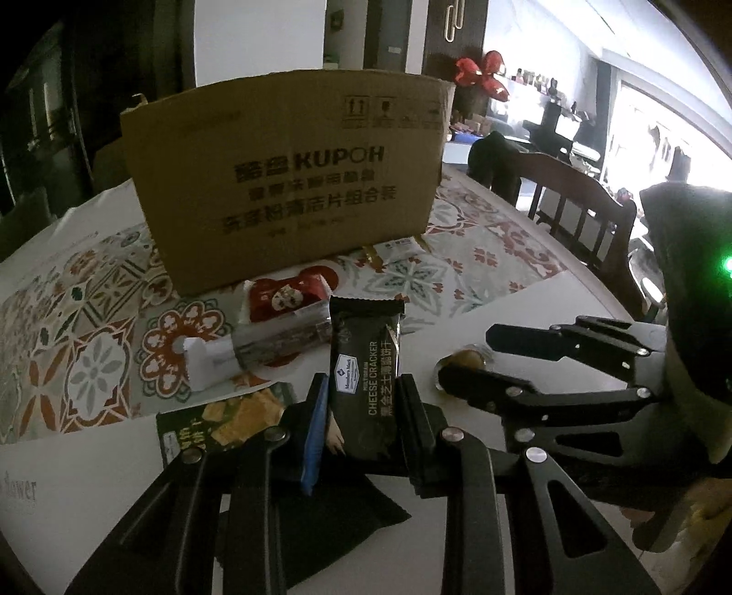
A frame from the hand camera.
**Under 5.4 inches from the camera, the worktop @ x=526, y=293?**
no

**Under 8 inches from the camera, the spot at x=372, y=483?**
yes

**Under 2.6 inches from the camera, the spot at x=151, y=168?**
no

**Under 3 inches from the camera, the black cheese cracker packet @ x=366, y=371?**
no

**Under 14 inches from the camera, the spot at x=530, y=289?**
yes

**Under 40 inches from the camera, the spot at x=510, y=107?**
no

